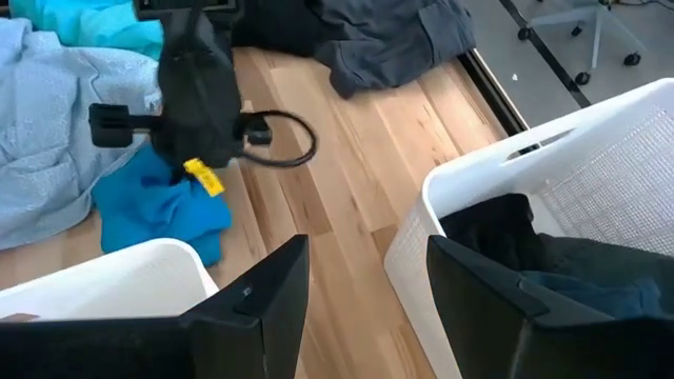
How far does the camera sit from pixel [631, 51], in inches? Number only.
83.1
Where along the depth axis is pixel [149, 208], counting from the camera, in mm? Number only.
399
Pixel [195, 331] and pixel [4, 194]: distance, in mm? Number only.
484
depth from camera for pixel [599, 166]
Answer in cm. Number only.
40.3
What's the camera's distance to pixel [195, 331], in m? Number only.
0.036
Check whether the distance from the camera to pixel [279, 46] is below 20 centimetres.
no
